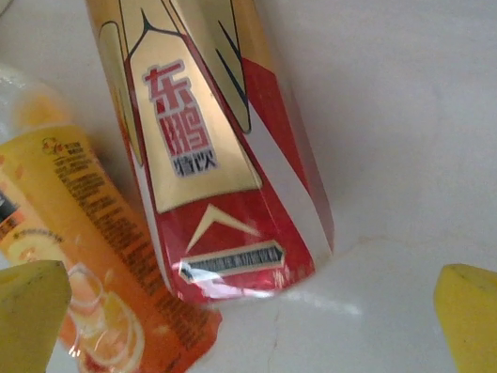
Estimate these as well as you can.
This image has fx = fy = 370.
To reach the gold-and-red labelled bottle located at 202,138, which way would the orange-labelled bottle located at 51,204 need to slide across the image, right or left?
Right
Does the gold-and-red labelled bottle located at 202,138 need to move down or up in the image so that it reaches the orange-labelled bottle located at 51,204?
Down
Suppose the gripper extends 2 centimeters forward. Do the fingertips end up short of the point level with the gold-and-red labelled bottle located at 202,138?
Yes
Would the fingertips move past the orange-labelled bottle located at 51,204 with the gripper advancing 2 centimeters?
No
